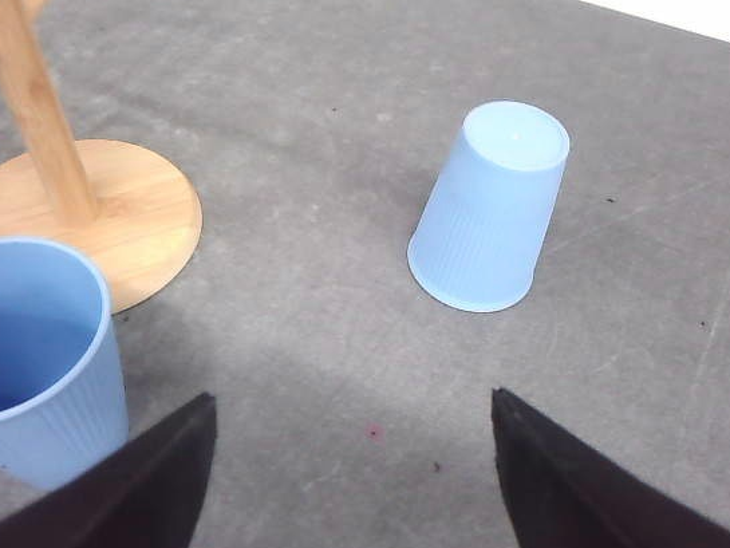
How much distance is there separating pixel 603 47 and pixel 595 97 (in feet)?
0.28

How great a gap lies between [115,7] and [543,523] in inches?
23.17

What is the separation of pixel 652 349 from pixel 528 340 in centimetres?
7.7

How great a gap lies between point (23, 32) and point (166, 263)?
0.15 m

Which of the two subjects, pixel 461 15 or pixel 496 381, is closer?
pixel 496 381

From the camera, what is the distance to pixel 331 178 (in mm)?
442

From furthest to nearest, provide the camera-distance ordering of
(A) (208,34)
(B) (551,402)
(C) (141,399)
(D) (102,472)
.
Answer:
(A) (208,34) → (B) (551,402) → (C) (141,399) → (D) (102,472)

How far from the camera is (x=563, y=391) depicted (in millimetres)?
354

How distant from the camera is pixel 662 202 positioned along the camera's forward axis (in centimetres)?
45.9

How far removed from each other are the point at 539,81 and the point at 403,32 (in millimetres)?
133

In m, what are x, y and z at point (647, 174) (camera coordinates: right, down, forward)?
(0.220, -0.077, 0.477)

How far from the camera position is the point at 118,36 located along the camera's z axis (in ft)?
1.71

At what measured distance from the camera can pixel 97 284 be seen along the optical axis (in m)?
0.24

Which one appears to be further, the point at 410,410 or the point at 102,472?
the point at 410,410

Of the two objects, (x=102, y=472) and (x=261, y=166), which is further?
(x=261, y=166)

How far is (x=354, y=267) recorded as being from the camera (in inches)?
15.50

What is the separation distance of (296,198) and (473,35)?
0.27 meters

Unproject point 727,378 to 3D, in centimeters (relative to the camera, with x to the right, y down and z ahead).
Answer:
(21.7, 6.3, 37.0)

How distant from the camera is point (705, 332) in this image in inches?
15.30

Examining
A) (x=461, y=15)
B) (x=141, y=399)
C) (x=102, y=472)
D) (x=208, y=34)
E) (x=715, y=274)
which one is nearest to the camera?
(x=102, y=472)

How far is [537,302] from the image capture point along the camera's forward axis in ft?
1.28

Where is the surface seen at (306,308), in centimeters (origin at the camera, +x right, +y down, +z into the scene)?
(-3.6, 2.1, 37.0)

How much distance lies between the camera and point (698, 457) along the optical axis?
0.34m
